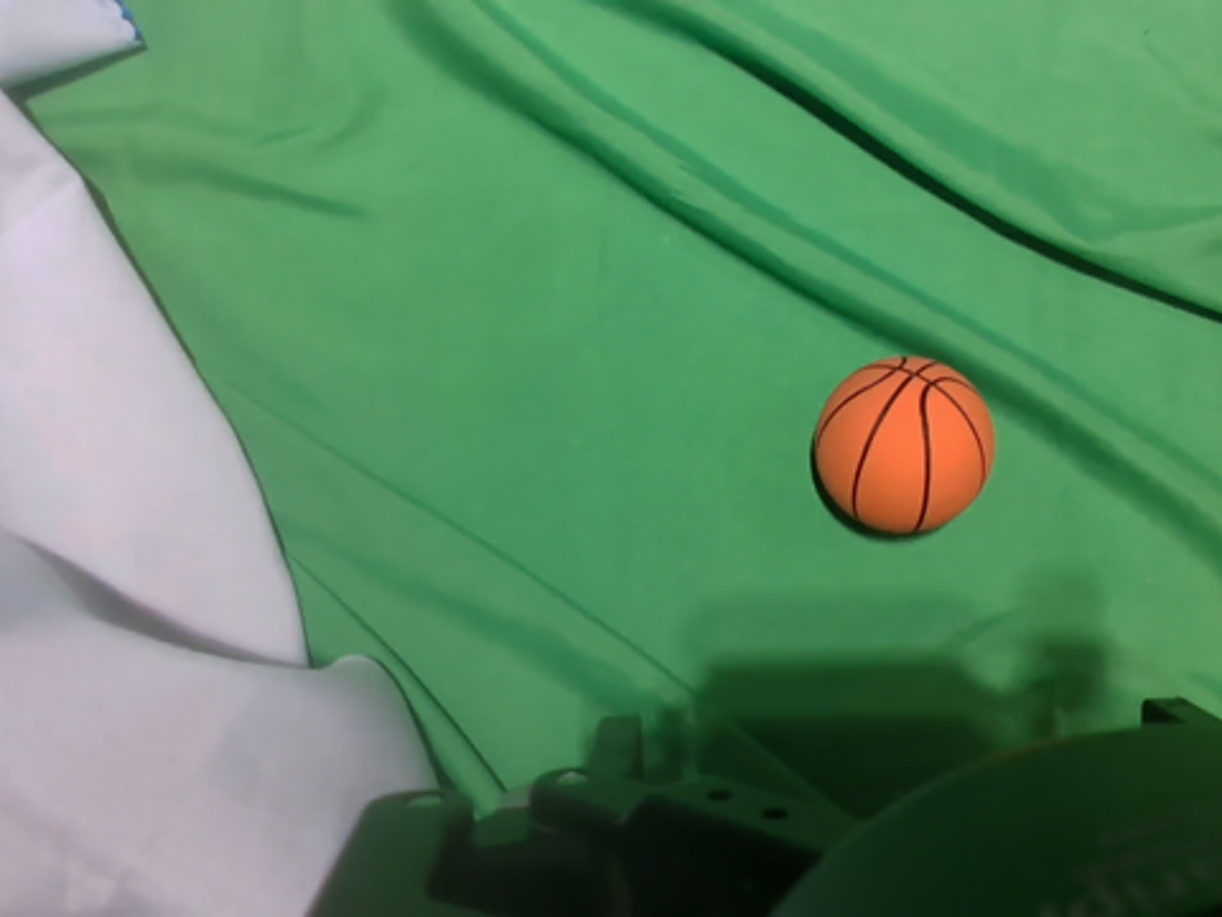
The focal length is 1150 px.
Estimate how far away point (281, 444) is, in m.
0.43
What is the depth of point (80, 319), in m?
0.41
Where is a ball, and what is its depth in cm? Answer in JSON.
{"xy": [905, 449], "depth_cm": 36.8}
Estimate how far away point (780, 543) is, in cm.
42.3
